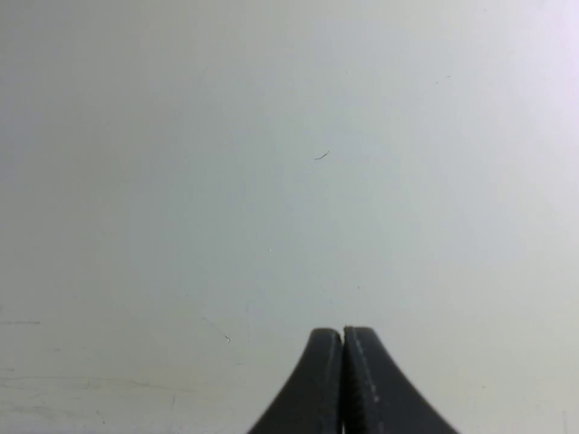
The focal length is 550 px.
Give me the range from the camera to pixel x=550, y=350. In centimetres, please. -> 72.9 centimetres
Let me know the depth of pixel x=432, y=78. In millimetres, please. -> 730 millimetres
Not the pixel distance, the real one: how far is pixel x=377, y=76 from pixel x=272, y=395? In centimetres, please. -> 50.6 centimetres
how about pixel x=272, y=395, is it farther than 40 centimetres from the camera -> yes
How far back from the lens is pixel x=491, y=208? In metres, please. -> 0.730 metres
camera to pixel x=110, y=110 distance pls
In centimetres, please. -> 83.9 centimetres
